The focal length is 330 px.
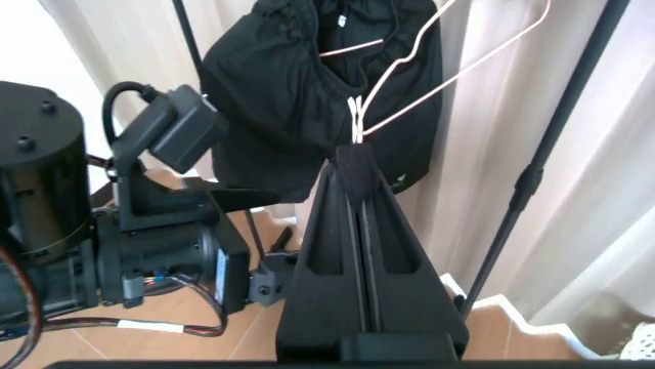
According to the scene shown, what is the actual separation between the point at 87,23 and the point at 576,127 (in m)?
1.608

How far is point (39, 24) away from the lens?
126.9cm

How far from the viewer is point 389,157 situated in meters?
0.753

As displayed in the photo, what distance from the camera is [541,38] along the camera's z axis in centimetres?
60.5

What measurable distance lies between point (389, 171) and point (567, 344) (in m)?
0.945

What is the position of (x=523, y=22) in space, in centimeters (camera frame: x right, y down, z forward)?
(35.8, -29.2, 59.9)

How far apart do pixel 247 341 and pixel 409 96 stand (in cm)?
101.1

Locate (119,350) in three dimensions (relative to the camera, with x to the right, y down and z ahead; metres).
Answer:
(-0.743, 0.600, 1.183)

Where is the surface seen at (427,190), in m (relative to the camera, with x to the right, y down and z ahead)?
(0.290, 0.019, 0.952)

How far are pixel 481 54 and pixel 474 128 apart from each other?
18.7 cm

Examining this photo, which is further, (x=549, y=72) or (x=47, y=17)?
(x=47, y=17)

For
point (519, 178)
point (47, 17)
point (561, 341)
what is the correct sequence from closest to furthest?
point (519, 178) → point (561, 341) → point (47, 17)

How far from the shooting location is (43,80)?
1334mm

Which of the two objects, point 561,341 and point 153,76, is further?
point 153,76

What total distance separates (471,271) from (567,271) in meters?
0.289

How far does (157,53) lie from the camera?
48.16 inches

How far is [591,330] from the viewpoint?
103.2cm

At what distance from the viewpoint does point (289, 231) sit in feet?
4.990

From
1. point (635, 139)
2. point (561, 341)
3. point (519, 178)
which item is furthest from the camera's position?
point (561, 341)

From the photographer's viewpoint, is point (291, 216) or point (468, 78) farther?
point (291, 216)

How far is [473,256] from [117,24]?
149.4cm

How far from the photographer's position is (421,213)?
3.413 ft

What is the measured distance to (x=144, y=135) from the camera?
0.287 m
